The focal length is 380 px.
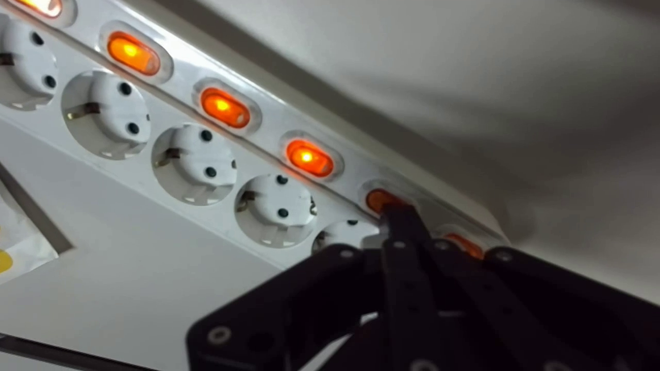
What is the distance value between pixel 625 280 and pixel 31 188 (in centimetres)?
35.7

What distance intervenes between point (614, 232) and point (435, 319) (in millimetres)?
181

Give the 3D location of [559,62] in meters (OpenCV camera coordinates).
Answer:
(0.105, -0.058, 0.175)

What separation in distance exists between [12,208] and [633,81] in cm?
34.2

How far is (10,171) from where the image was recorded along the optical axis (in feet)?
0.739

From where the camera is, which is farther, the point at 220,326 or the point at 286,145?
the point at 286,145

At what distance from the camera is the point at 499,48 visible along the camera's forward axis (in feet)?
0.572

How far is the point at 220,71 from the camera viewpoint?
15.4cm

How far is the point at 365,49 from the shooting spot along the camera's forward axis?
0.586 feet

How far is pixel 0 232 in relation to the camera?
9.04 inches

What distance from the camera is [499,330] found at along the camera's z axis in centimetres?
8.2

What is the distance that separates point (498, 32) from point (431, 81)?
0.115ft

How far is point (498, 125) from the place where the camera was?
189 millimetres

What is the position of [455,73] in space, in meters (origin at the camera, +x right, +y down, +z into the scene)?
(0.059, -0.054, 0.180)

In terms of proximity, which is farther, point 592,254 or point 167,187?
point 592,254

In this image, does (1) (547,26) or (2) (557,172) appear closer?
(1) (547,26)

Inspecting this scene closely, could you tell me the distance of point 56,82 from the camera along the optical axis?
164mm
